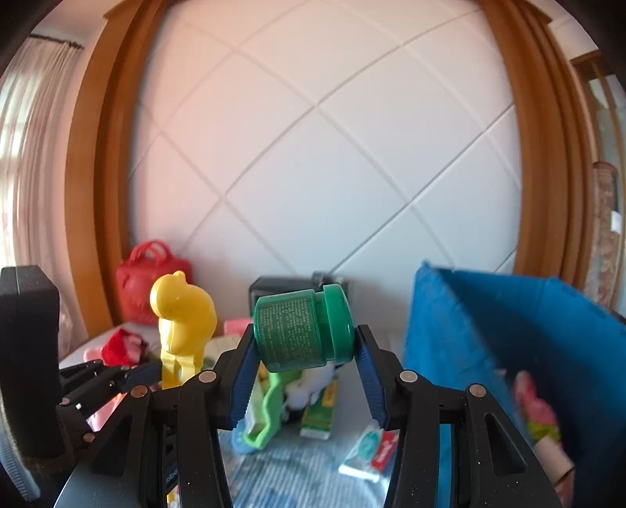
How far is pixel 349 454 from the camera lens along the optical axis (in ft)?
1.011

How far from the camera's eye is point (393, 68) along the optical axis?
0.540 m

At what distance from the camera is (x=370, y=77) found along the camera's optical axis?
0.560 metres

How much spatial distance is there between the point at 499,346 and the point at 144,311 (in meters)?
1.025

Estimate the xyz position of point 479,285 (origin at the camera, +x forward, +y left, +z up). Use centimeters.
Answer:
(43.9, -37.9, -4.3)

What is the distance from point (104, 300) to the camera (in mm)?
695

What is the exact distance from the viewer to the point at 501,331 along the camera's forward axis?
0.428 meters

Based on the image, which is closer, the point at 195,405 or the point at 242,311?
the point at 195,405

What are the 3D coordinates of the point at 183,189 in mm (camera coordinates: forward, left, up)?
(710, 420, 259)

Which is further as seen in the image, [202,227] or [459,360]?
[202,227]

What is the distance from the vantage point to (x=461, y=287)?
0.454 m

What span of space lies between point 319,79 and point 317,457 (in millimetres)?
941

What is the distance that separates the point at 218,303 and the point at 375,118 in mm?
788

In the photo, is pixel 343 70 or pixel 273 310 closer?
pixel 273 310

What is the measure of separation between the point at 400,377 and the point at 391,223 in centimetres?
66.0

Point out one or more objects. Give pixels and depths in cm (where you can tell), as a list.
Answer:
- dark box [282, 288]
- green clip [265, 419]
- green jar [301, 327]: 10.9 cm
- blue bin [520, 344]

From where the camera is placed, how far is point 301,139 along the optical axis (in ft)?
2.098

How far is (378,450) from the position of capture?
303mm
